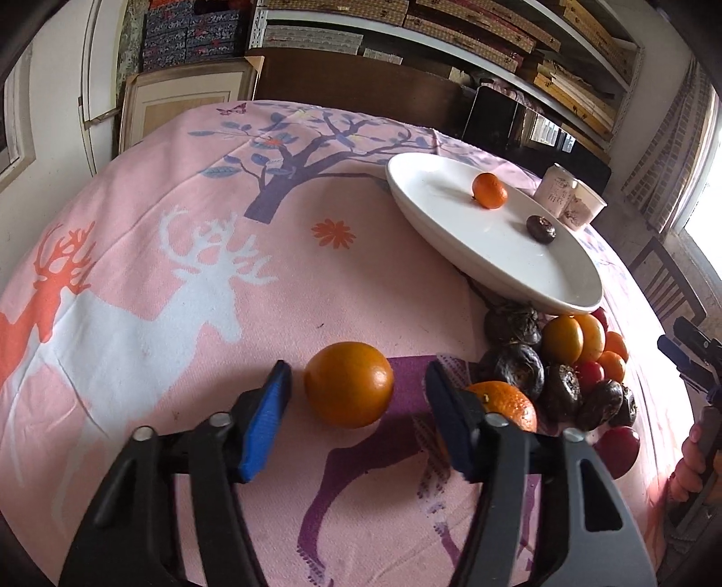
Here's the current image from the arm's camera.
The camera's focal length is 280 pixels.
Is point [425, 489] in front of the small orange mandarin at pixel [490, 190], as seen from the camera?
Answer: yes
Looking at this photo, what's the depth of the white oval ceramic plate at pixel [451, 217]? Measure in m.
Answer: 0.255 metres
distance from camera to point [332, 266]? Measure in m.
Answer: 0.182 metres
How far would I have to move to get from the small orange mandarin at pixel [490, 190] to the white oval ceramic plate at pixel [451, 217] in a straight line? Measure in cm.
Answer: 7.9 centimetres
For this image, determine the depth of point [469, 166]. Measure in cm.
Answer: 32.4 centimetres
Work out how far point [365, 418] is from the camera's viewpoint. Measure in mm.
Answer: 102 millimetres
